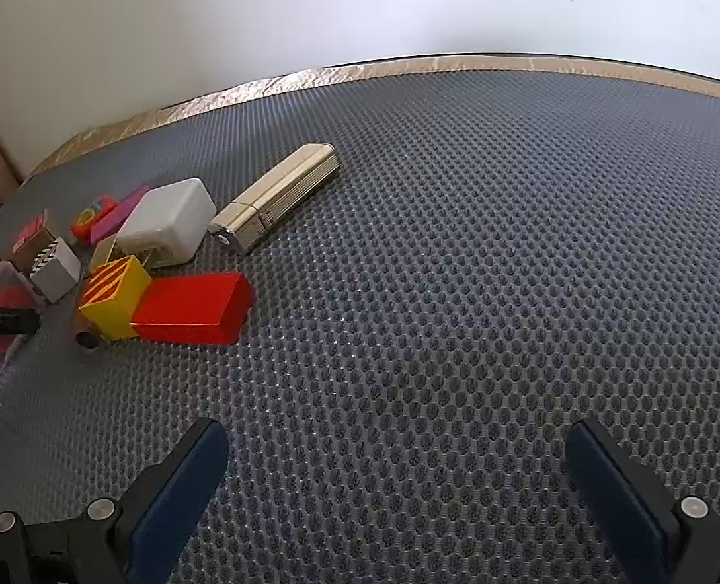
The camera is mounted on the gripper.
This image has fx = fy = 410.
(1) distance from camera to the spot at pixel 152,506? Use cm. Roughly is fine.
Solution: The spot at pixel 152,506 sits about 7 centimeters away.
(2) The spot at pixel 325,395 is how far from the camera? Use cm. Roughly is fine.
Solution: Somewhere near 16 centimeters.
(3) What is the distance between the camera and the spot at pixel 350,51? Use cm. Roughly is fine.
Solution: Roughly 41 centimeters from the viewpoint.
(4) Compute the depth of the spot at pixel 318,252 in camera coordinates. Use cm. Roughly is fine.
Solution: 22 centimeters or so.
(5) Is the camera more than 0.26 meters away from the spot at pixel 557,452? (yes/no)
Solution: no
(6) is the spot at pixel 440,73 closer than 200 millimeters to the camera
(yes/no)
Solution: no
